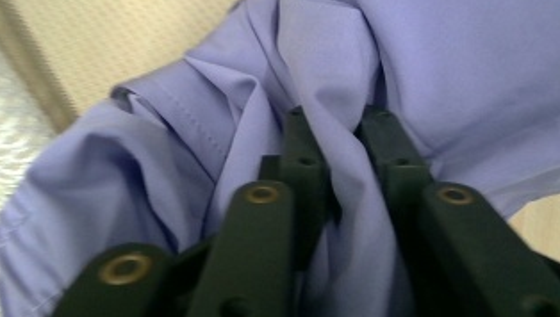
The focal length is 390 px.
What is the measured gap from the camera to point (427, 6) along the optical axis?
0.082m

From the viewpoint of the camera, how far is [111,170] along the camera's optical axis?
0.277ft

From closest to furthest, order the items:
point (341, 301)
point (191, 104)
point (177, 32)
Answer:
point (341, 301), point (191, 104), point (177, 32)

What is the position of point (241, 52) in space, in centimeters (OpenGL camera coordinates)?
(-1.0, 2.8, -10.1)

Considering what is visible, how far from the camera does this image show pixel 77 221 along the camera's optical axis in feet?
0.261

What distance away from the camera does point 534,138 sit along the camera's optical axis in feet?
0.275

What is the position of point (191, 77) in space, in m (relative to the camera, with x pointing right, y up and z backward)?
(-0.024, 0.022, -0.106)

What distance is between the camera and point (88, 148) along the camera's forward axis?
0.270 ft

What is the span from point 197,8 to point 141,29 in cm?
2.5

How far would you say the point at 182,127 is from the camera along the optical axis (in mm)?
100

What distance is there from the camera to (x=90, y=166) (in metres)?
0.083

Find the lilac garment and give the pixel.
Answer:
[485, 48]

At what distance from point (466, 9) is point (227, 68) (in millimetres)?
60

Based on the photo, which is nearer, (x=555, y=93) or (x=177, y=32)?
(x=555, y=93)

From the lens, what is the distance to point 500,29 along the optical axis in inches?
3.19

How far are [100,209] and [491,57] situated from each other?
90 millimetres

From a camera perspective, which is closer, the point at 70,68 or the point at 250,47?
the point at 250,47
